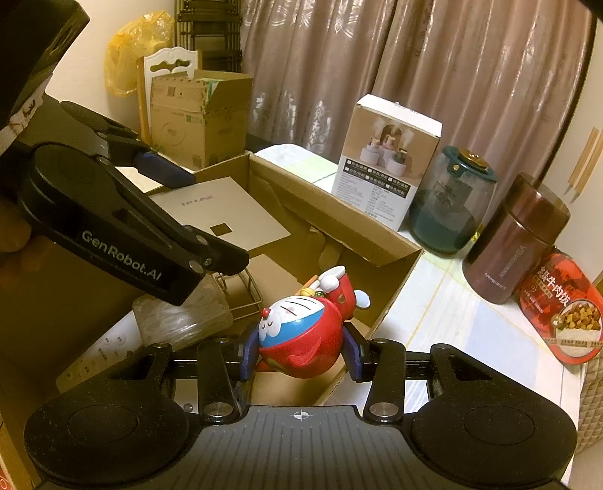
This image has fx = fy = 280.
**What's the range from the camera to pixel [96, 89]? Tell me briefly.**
Around 93 centimeters.

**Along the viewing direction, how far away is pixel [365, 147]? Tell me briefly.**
I'd say 39 centimeters.

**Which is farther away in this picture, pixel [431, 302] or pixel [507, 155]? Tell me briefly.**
Looks like pixel [507, 155].

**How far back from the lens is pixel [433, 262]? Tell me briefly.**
Looks like 42 centimeters.

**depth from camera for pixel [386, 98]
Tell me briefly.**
Roughly 102 centimeters from the viewpoint.

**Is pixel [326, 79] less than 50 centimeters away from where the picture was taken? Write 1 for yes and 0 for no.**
0

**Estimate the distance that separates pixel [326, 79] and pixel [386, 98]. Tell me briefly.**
I'd say 35 centimeters.

